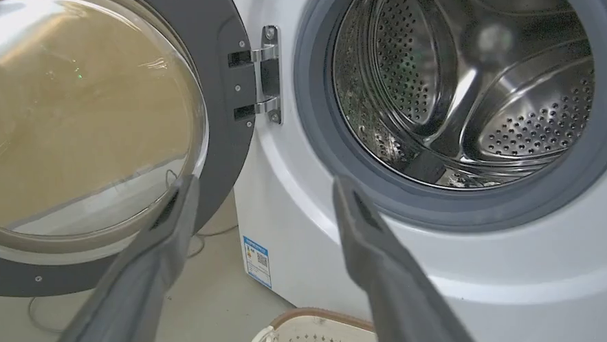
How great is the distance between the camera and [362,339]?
0.518 meters

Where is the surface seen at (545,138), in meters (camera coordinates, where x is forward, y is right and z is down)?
(0.653, 0.434, -0.059)

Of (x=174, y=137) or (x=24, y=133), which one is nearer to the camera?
(x=24, y=133)

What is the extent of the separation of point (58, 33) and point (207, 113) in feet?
0.569

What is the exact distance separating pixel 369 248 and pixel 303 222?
0.471m

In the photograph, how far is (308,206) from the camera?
54.3 centimetres

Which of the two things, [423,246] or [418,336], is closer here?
[418,336]

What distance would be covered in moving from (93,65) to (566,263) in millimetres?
511

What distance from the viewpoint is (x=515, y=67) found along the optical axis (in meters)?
0.646

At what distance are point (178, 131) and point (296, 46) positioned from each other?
192mm

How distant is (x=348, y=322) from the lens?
1.692 feet

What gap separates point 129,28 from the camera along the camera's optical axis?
31.8 cm

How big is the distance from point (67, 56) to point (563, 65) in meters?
0.736

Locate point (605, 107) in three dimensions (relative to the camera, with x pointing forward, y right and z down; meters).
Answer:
(0.291, 0.241, -0.051)

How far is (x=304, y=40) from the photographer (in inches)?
17.02

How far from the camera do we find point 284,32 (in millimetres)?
447

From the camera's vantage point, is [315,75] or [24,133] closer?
[24,133]

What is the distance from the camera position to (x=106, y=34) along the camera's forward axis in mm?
309

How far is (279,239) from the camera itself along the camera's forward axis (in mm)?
614

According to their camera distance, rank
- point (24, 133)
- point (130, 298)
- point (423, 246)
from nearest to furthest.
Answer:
1. point (130, 298)
2. point (24, 133)
3. point (423, 246)

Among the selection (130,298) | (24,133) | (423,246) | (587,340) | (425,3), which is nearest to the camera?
(130,298)

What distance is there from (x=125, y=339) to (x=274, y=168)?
1.591 feet

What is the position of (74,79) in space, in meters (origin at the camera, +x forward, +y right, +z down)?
(0.307, -0.228, -0.092)
